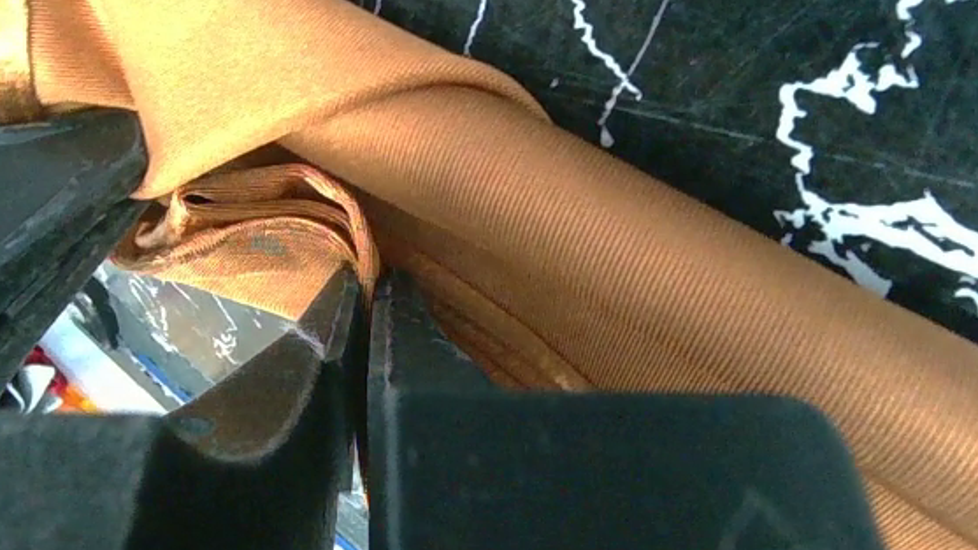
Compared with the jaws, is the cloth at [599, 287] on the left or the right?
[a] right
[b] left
a
